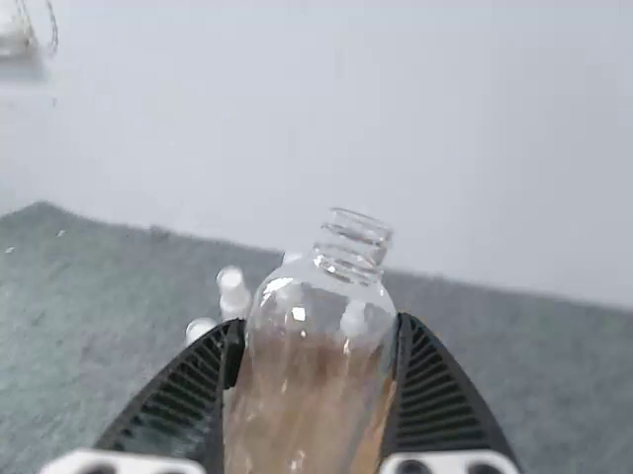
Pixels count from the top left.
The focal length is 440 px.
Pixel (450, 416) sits 8.8 cm from the camera.
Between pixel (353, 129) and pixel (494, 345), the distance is 27.4 cm.
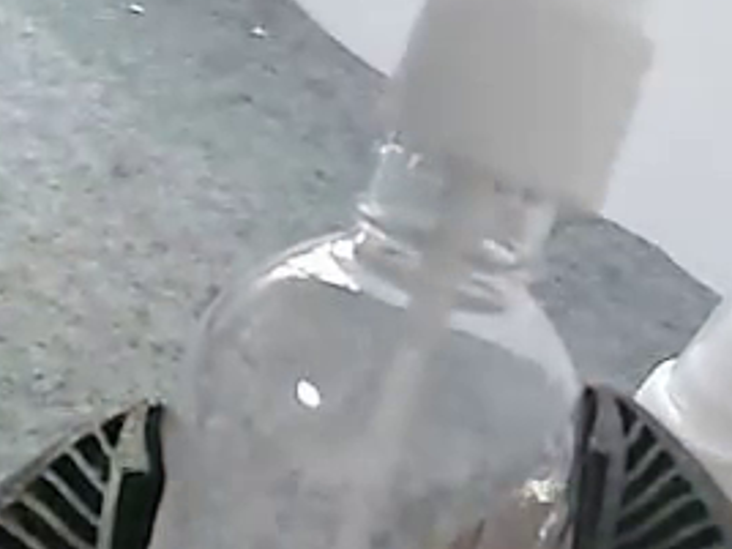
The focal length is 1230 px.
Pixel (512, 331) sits 12.0 cm from the camera.
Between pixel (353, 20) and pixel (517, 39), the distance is 63.1 cm.
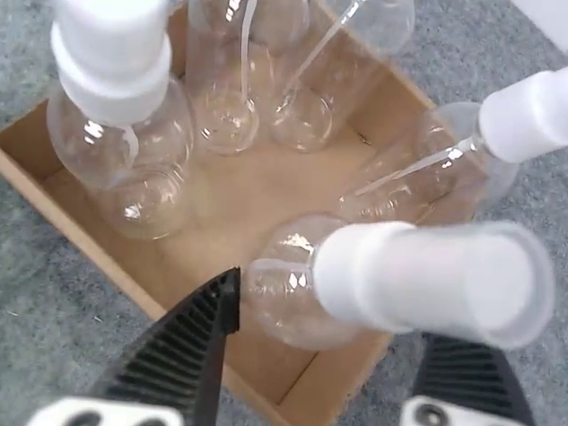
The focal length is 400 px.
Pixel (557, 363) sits 24.1 cm from the camera.
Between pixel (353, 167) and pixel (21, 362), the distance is 19.4 cm.
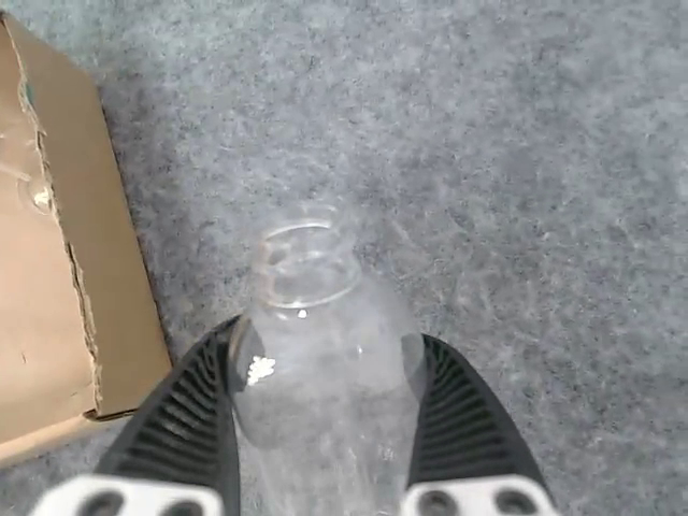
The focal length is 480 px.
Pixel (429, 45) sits 21.9 cm from the camera.
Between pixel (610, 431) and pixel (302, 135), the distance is 17.3 cm.
